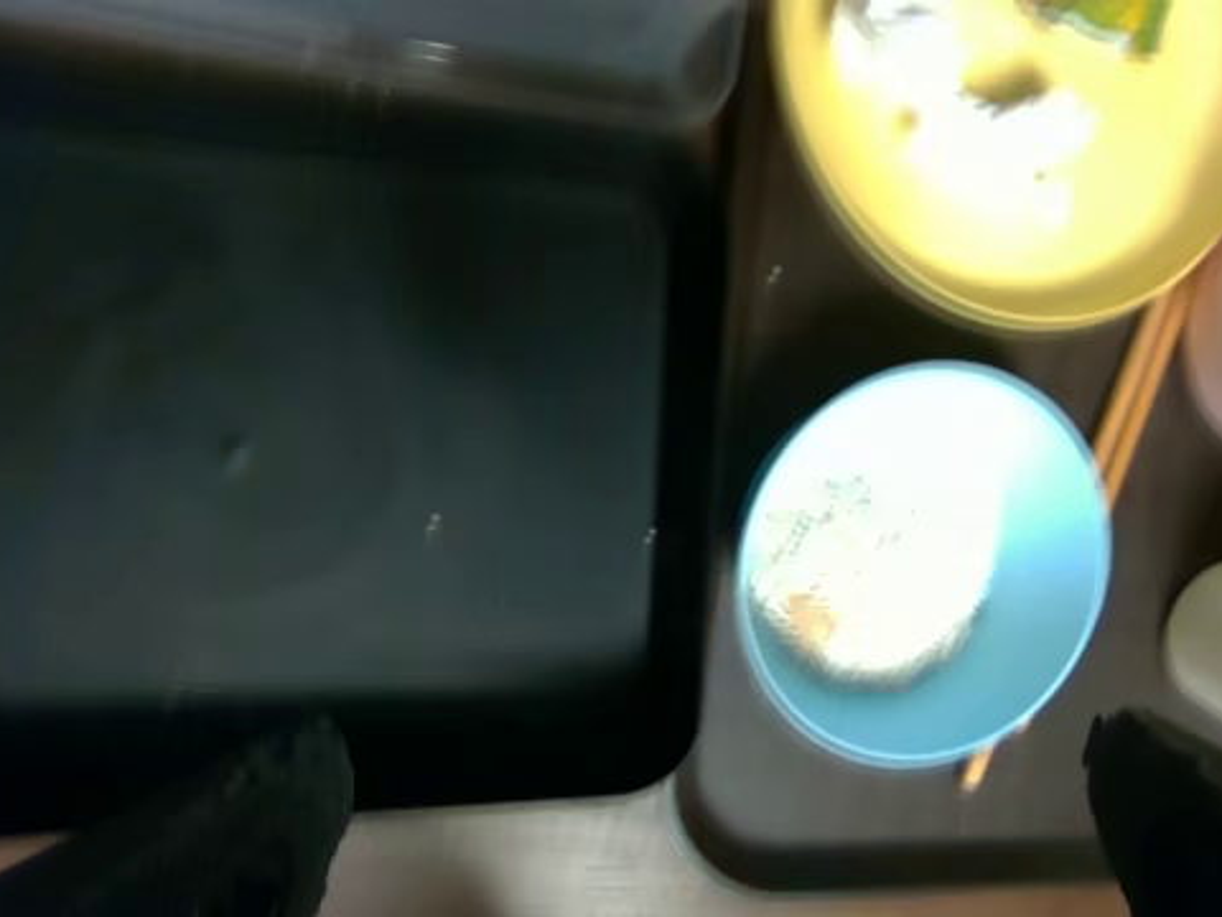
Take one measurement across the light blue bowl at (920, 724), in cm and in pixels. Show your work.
Actual size ~ 12.5 cm
Edge pixels: (922, 362), (922, 765)
Apparent size = 765 - 362 = 403 px
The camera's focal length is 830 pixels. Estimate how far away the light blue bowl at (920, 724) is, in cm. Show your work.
Depth = focal length * actual size / apparent size = 830 * 12.5 / 403 = 25.7 cm
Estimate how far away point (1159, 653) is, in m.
0.325
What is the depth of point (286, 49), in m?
0.225
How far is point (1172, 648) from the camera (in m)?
0.320
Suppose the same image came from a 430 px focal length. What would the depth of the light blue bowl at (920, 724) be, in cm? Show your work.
Depth = focal length * actual size / apparent size = 430 * 12.5 / 403 = 13.3 cm
